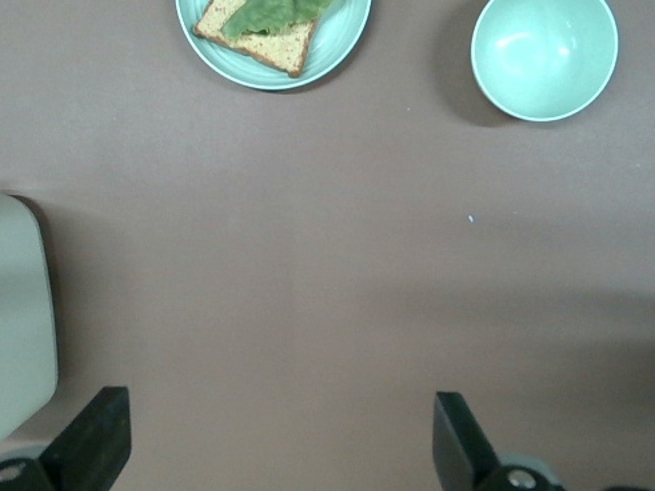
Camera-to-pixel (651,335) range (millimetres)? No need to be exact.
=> 571 mm.
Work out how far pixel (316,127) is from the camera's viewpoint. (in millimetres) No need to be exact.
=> 544 mm.
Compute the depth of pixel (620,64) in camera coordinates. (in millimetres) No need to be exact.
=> 525 mm.
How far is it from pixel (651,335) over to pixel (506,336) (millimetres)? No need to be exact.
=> 157 mm.
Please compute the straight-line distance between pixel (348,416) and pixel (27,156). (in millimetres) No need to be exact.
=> 461 mm.
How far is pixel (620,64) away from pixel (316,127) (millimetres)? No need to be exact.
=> 318 mm.
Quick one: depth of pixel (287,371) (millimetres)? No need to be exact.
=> 588 mm.
